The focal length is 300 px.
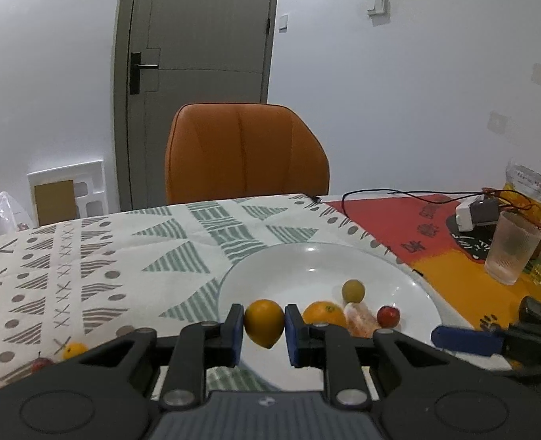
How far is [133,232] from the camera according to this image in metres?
0.393

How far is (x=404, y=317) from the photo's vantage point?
26.7 cm

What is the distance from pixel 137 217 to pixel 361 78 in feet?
3.350

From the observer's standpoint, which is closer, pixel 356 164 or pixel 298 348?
pixel 298 348

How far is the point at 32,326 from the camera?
206 millimetres

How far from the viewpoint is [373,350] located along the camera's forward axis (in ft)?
0.292

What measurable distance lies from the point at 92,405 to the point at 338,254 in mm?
311

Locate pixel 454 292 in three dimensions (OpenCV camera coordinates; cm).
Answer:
(25.9, 9.7, 34.7)

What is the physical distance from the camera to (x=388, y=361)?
0.074 meters

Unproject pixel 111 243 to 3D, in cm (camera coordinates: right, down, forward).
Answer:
(-21.7, 2.9, 36.1)

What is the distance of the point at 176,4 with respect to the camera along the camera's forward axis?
1.245 metres

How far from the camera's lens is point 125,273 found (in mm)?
309

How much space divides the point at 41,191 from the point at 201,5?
1.352 metres

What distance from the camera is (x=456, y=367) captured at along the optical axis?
61mm

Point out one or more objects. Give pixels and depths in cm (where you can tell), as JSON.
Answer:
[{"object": "white plate", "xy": [269, 262], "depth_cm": 30.9}, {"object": "patterned cloth", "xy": [90, 254], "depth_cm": 33.3}, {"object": "orange chair", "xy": [245, 155], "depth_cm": 81.3}, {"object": "glass", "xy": [511, 250]}, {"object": "red fruit", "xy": [41, 365]}, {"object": "yellow-orange lemon", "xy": [263, 323], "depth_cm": 13.0}]

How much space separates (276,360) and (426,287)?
0.692 feet

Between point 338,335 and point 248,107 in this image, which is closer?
point 338,335

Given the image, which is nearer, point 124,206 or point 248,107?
point 248,107
